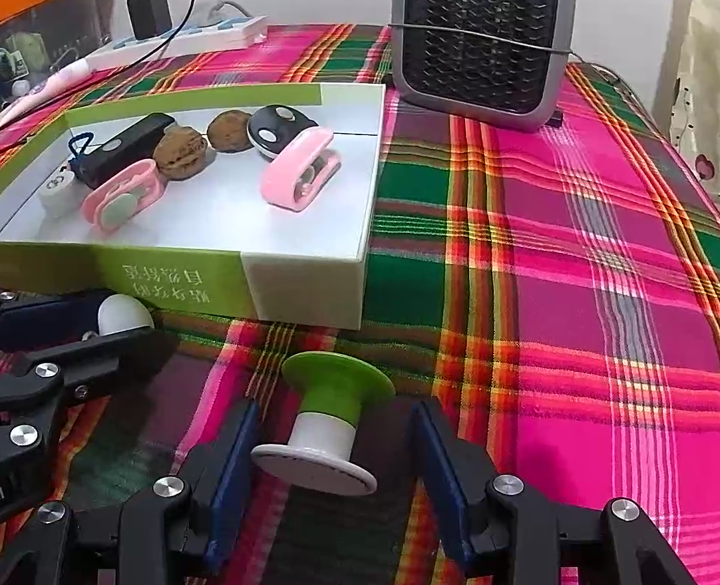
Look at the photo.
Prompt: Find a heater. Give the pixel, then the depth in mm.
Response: column 483, row 32, 205 mm

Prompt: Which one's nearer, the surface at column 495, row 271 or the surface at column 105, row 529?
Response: surface at column 105, row 529

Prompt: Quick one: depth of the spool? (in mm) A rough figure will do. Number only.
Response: 102

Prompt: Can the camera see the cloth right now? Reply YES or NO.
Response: YES

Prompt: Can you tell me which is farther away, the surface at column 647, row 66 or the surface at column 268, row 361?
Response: surface at column 647, row 66

